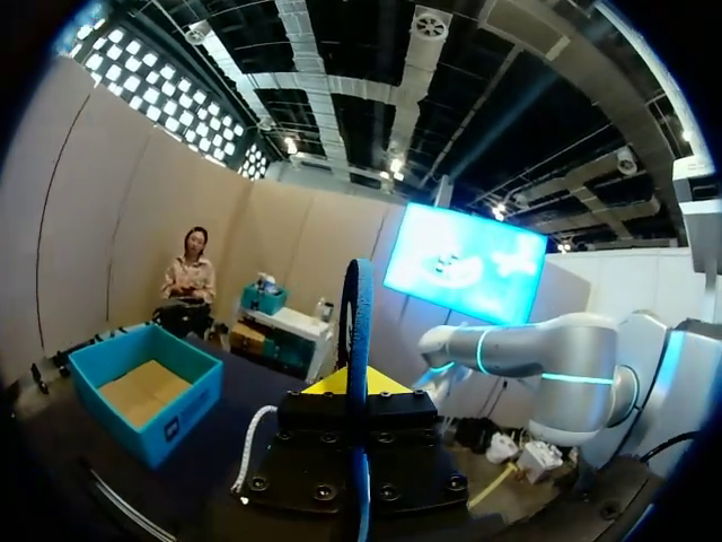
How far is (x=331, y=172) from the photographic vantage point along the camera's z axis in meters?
6.776

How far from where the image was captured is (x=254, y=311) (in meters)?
1.689

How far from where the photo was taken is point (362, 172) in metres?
6.549

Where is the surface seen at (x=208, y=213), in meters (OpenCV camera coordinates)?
(-1.551, -0.639, 2.045)

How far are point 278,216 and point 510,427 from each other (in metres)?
3.420

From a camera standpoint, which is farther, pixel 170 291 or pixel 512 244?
pixel 170 291

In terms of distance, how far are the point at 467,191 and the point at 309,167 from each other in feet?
15.564

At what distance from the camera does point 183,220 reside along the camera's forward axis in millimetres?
1778

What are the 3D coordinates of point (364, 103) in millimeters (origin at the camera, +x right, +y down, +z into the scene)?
(127, -3687, 4133)

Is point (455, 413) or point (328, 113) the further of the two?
point (328, 113)

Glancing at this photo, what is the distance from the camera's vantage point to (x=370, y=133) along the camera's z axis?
519.9 cm

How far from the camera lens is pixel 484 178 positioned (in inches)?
202.77

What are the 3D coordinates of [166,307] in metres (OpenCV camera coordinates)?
(-1.341, 0.219, 1.255)

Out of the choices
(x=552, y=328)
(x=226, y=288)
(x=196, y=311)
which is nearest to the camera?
(x=552, y=328)

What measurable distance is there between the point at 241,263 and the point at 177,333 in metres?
1.209

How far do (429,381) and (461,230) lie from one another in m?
1.184

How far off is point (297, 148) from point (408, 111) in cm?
385.9

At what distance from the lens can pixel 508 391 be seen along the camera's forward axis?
1876 mm

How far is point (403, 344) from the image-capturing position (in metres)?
2.016

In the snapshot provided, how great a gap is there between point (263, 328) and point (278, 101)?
5.536 metres

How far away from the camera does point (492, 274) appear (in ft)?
4.394

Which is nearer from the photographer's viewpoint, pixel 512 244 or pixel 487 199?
pixel 512 244

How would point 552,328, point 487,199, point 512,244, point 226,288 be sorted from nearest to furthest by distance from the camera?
point 552,328
point 512,244
point 226,288
point 487,199
